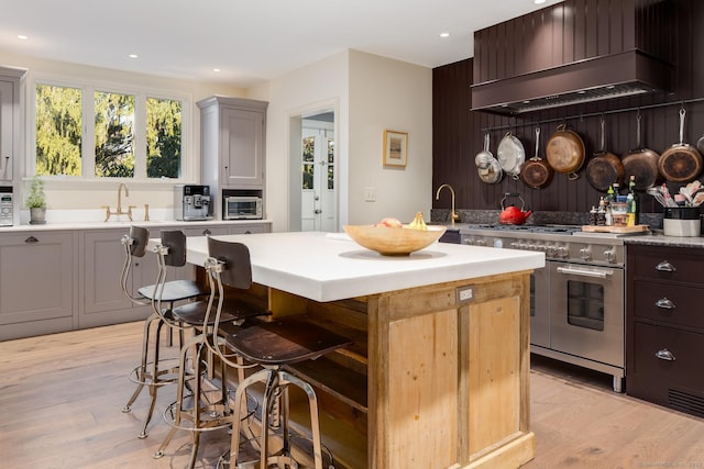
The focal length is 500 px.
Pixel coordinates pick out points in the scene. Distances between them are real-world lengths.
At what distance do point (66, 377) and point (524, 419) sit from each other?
2.76 metres

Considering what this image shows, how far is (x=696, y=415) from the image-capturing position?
2621mm

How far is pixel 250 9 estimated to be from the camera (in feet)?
11.5

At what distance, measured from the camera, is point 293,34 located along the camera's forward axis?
402cm

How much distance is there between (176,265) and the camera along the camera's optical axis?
2156 millimetres

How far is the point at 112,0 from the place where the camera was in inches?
132

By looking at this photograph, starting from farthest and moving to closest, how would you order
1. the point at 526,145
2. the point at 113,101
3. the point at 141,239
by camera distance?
1. the point at 113,101
2. the point at 526,145
3. the point at 141,239

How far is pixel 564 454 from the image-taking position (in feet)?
7.25

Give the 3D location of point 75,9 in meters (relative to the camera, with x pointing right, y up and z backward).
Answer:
(-1.95, 1.59, -3.51)

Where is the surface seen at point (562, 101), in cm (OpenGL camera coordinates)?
(155, 98, -366)

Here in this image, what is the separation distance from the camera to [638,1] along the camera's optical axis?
298 cm

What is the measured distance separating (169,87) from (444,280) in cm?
474

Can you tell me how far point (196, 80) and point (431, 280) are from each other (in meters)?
4.81

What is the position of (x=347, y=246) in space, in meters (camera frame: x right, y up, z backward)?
(-0.02, -0.06, -2.30)

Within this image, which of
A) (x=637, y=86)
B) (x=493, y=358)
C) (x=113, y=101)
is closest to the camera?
(x=493, y=358)

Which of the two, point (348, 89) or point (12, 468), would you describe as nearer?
point (12, 468)

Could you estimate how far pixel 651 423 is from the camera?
100 inches

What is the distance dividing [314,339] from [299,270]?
29 centimetres

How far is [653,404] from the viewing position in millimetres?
2770

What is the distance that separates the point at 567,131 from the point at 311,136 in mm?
3823

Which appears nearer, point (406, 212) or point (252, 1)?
point (252, 1)

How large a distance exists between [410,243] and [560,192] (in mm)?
2590

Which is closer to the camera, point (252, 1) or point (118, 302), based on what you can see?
point (252, 1)
